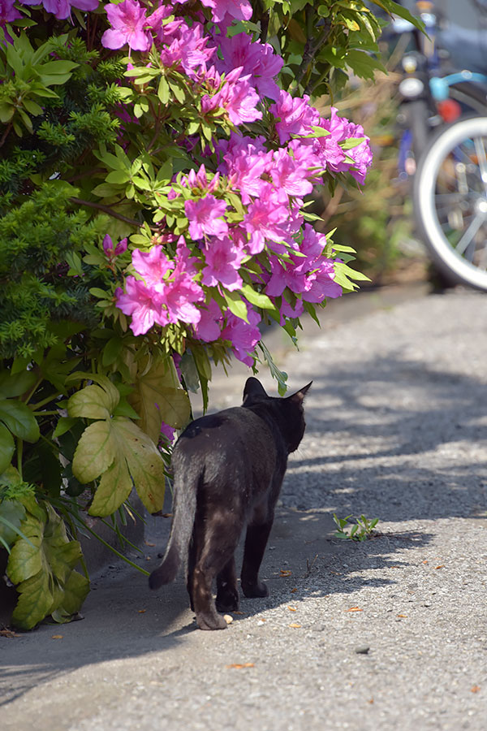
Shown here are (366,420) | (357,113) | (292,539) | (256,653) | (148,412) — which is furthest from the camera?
(357,113)

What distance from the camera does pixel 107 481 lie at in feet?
15.6

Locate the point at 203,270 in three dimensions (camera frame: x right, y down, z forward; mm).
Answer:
(-96, -225, 4328)

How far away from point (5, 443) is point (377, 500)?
10.6 feet

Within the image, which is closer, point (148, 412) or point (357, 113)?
point (148, 412)

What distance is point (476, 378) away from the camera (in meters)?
12.1

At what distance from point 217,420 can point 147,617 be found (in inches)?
25.3

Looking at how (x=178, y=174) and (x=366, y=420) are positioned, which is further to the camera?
(x=366, y=420)

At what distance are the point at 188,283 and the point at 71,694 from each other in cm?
101

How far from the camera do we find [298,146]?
4.81 m

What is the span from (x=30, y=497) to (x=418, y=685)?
4.30 feet

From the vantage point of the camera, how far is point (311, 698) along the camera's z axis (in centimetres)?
392

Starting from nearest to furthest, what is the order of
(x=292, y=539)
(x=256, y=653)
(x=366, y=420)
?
1. (x=256, y=653)
2. (x=292, y=539)
3. (x=366, y=420)

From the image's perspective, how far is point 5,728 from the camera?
146 inches

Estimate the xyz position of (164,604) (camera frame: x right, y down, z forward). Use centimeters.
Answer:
(-24, 72, 546)

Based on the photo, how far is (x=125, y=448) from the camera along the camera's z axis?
4840 millimetres

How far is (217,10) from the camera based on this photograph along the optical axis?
4551mm

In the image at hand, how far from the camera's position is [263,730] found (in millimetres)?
3643

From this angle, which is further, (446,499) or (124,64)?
(446,499)

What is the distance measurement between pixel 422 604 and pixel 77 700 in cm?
157

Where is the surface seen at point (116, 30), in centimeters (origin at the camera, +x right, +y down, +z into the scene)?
(-31, -82, 445)

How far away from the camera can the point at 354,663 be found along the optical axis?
4301mm

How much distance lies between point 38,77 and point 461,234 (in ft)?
35.4
